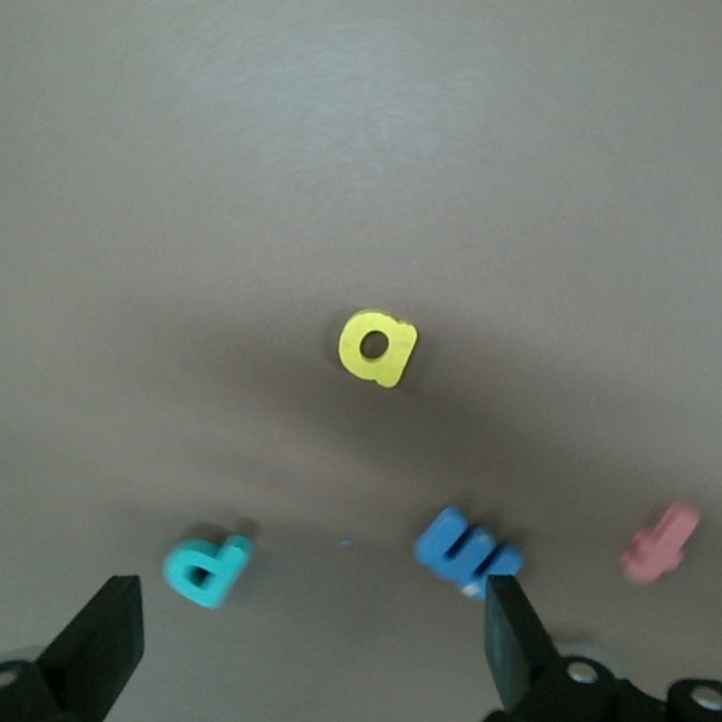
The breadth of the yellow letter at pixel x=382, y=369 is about 2.6 cm.
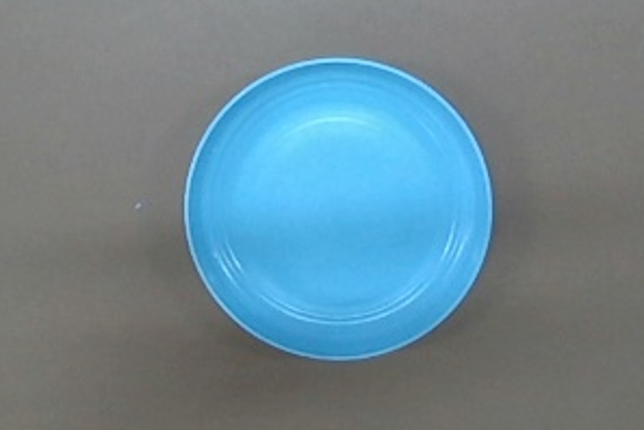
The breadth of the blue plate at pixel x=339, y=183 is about 19.5 cm.
